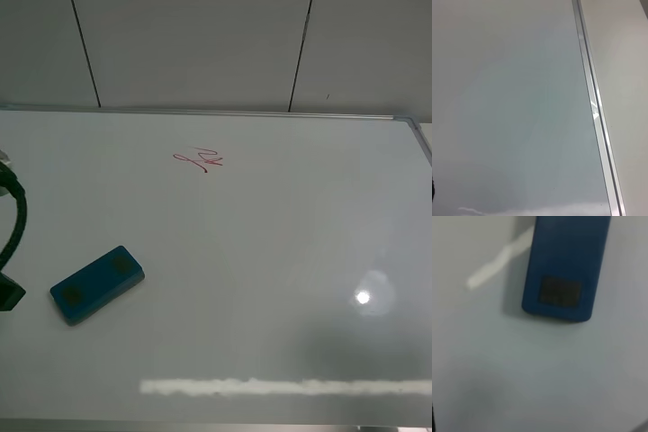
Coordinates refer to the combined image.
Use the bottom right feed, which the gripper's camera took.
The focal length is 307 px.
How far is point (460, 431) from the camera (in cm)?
25.1
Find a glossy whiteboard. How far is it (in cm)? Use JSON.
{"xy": [474, 357], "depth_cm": 24.6}
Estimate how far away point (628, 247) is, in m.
0.253
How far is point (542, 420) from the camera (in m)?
0.257
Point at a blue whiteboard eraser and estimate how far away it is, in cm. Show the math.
Pixel: (566, 266)
Edges: (529, 257), (599, 270)
Size in pixels = sqrt((599 - 529)^2 + (270 - 257)^2) = 71 px
Actual size ≈ 5.2 cm
Distance from the camera = focal length * actual size / size in pixels = 307 * 5.2 / 71 = 22.5 cm
